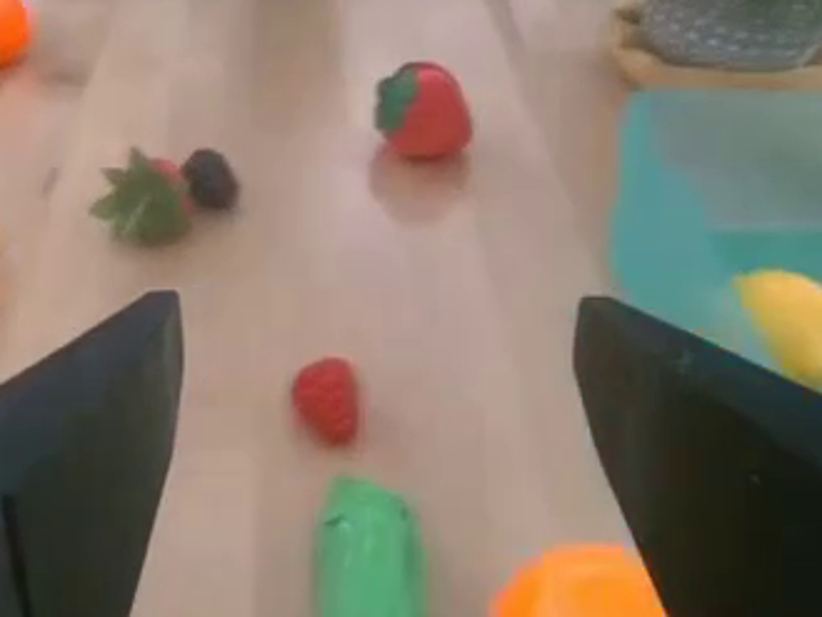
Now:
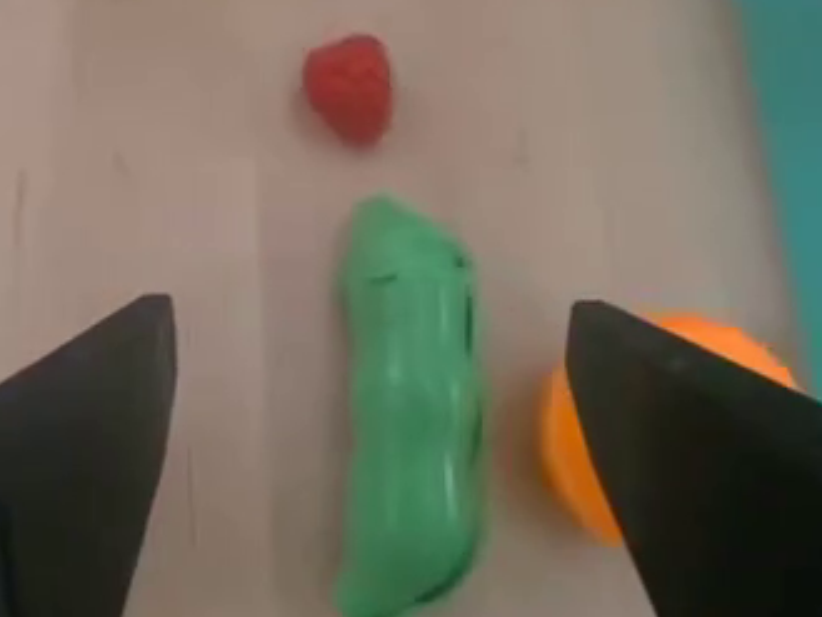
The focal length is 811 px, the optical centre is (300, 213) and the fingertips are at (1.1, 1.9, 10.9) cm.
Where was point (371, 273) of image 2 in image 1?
[328, 519]
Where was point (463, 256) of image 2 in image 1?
[408, 510]
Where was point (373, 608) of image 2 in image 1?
out of view
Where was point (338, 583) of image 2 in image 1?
out of view
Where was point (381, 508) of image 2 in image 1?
out of view
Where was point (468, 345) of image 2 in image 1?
[404, 571]
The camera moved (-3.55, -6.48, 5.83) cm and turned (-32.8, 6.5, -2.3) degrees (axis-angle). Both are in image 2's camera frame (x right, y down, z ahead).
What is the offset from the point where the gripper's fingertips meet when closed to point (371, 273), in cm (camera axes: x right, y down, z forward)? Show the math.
Same point in image 1: (328, 519)
Lens distortion: small
Without the rotation = (328, 519) rotated by (32.8, -6.5, 2.3) degrees = (232, 37)
Parallax in y = 37 - 273 = -236 px
Pixels from centre = 37 - 213 = -176 px
Depth = (focal length × move down - pixels from centre × move ahead) / parallax = (811 × (-6.48) - (-176) × 5.83) / (-236) = (-5255.28 - (-1026.08)) / (-236) = -4229.2 / (-236) = 17.9 cm
Right of the camera = (x - centre x) × depth / focal length = (371 - 300) × 17.9 / 811 = 1.6 cm
Down from the camera = (y - centre y) × depth / focal length = (273 - 213) × 17.9 / 811 = 1.3 cm
Offset = (right, down, depth) - fingertips = (1.6, 1.3, 17.9) - (1.1, 1.9, 10.9) = (0.5, -0.6, 7.0) cm
Is that point where the fingertips would close? no
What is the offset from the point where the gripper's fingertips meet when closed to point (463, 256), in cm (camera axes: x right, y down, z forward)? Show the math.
Same point in image 1: (408, 510)
Lens distortion: small
Without the rotation = (408, 510) rotated by (32.8, -6.5, 2.3) degrees = (308, 32)
Parallax in y = 32 - 256 = -224 px
Pixels from centre = 32 - 213 = -181 px
Depth = (focal length × move down - pixels from centre × move ahead) / parallax = (811 × (-6.48) - (-181) × 5.83) / (-224) = (-5255.28 - (-1055.23)) / (-224) = -4200.05 / (-224) = 18.8 cm
Right of the camera = (x - centre x) × depth / focal length = (463 - 300) × 18.8 / 811 = 3.8 cm
Down from the camera = (y - centre y) × depth / focal length = (256 - 213) × 18.8 / 811 = 1.0 cm
Offset = (right, down, depth) - fingertips = (3.8, 1.0, 18.8) - (1.1, 1.9, 10.9) = (2.7, -0.9, 7.9) cm
Is that point where the fingertips would close? no
